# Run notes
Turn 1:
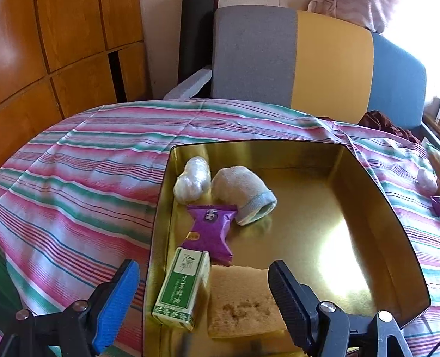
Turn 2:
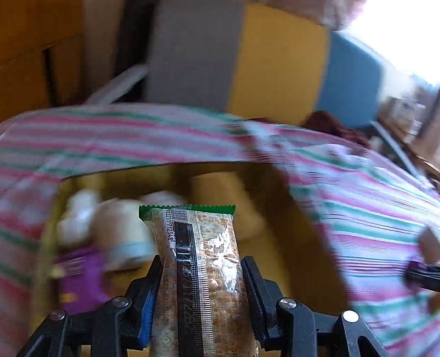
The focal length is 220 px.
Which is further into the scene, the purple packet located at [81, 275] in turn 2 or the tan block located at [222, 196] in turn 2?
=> the tan block
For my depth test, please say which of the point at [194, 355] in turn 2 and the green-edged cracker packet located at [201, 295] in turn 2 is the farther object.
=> the green-edged cracker packet located at [201, 295] in turn 2
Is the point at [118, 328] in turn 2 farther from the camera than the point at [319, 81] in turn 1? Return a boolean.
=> false
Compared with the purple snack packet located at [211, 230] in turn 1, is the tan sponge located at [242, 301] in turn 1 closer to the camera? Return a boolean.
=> true
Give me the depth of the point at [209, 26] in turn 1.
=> 35 inches
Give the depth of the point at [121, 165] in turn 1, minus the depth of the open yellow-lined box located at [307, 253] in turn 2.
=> 5 inches
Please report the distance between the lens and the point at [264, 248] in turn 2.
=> 9 inches
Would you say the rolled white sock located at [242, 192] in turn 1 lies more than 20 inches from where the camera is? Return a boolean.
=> false
